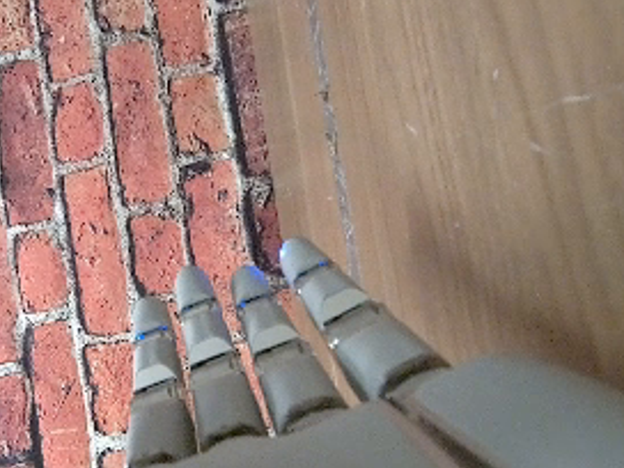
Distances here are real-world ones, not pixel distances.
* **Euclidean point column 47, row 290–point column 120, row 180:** 0.145 meters.
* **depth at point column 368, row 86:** 0.254 meters.
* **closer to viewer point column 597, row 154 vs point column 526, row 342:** Point column 597, row 154.
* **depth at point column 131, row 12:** 0.601 meters.
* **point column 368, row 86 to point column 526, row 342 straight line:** 0.132 meters.
